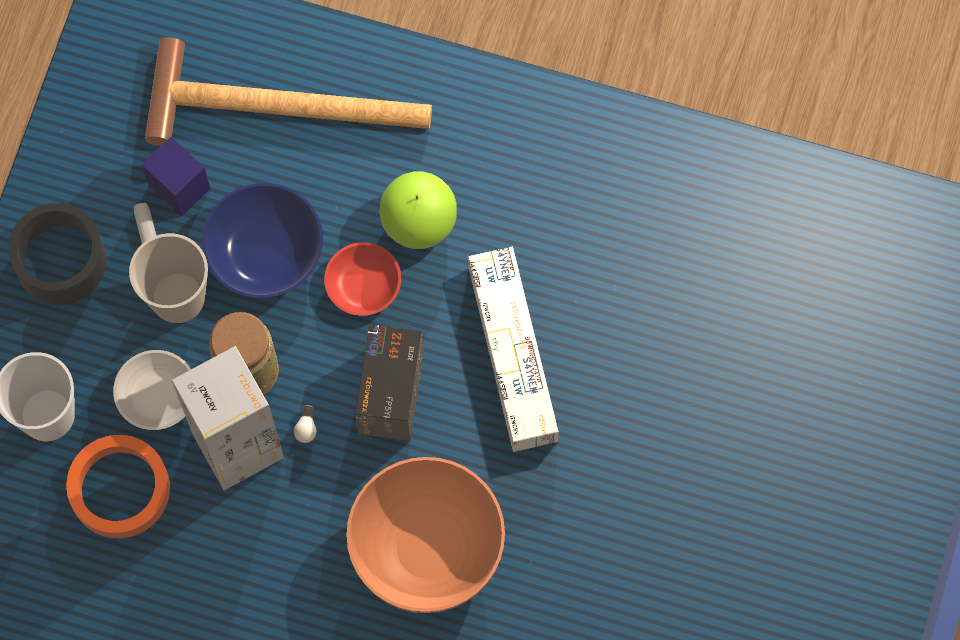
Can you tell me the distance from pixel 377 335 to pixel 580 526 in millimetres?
277

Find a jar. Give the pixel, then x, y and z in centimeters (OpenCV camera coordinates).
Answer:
(248, 346), at (-22.5, 2.6, 297.8)

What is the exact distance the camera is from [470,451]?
120.50 inches

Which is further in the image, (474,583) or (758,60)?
(758,60)

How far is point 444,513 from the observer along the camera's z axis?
9.960ft

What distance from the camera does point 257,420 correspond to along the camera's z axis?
289.7cm

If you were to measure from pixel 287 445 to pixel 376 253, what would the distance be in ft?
0.712

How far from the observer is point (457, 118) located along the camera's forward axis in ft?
10.386

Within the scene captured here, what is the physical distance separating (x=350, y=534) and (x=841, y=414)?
20.09 inches

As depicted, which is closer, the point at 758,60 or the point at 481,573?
the point at 481,573

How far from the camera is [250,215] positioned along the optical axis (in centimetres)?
312.9

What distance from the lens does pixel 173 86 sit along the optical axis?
10.343 ft

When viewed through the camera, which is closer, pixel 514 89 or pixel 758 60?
pixel 514 89

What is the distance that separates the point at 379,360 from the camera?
3.011 meters

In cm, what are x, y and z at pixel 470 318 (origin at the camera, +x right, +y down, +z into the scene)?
(-1.0, -0.2, 310.2)

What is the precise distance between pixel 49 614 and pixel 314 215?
480mm

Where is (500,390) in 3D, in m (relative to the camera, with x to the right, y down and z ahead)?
(0.020, 0.070, 3.039)

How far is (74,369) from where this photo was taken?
3.091 m
